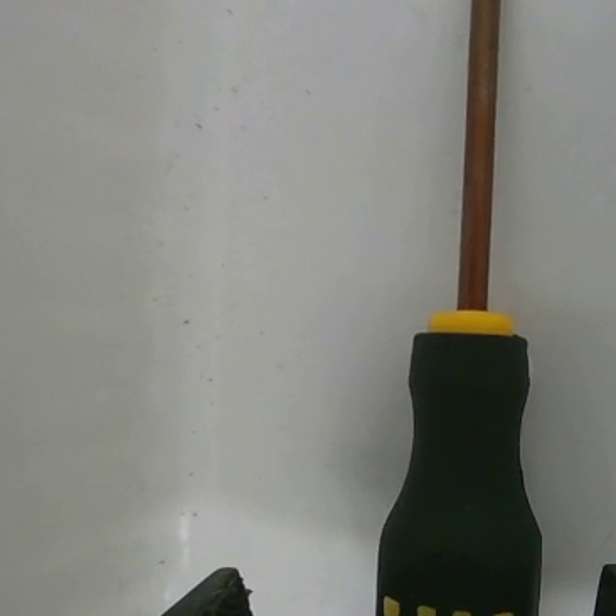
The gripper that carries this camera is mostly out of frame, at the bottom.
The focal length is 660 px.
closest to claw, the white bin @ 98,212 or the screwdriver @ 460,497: the screwdriver
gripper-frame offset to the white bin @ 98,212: left: 6.7 cm, up: 4.1 cm, forward: 6.5 cm
